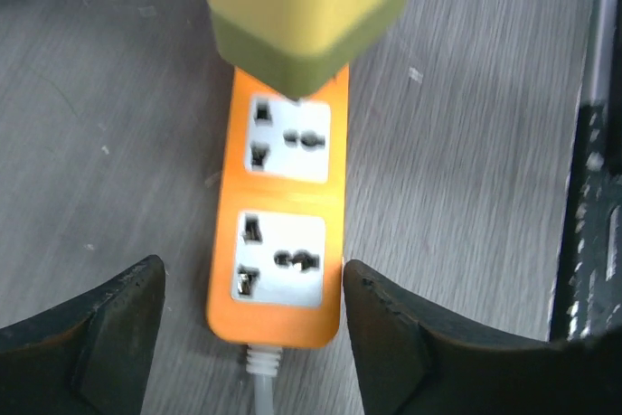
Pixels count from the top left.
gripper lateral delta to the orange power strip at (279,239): 1cm right
